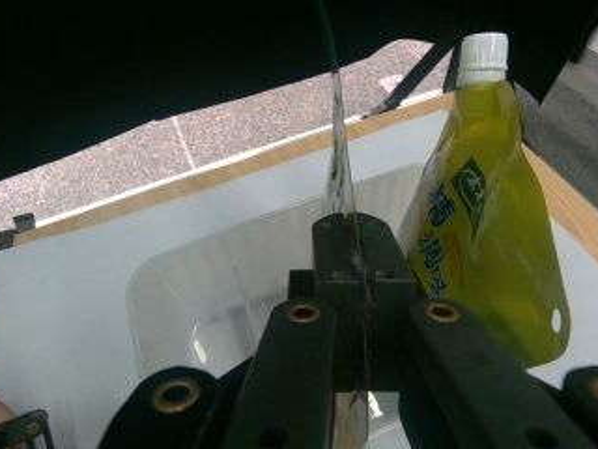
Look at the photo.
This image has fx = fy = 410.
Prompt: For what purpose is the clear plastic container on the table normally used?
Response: It is normally used for holding or storing items.

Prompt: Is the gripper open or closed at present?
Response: The gripper is closed, with its jaws pressed together around a thin transparent item.

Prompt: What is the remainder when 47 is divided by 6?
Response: The remainder is 5.

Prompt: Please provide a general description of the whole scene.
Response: A black gripper holds a thin transparent item above a clear plastic container on a light-coloured table with a wooden edge. A yellow-green pouch with a white cap and printed lettering stands to the right. A speckled, tiled floor is visible beyond the table.

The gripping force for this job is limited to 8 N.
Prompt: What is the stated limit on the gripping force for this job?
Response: The gripping force is limited to 8 N.

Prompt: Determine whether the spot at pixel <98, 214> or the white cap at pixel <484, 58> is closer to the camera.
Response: the white cap at pixel <484, 58>

